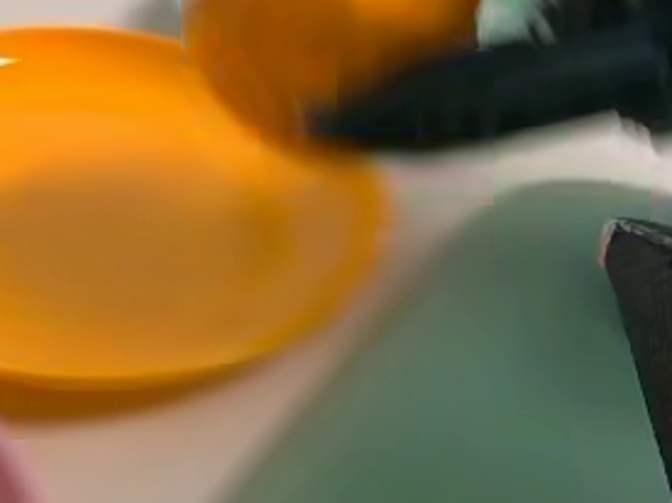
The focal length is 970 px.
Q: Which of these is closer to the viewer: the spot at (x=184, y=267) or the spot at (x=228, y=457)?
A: The spot at (x=228, y=457) is in front.
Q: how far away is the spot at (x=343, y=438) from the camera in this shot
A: The camera is 260 millimetres from the spot at (x=343, y=438).
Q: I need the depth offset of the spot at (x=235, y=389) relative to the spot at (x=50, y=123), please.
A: -86 millimetres, approximately.
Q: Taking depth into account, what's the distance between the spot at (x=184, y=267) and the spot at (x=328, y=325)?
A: Straight line: 48 millimetres.
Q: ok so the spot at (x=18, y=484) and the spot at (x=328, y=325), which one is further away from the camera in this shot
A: The spot at (x=328, y=325), by depth.
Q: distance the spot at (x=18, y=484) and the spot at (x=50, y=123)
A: Approximately 179 millimetres.
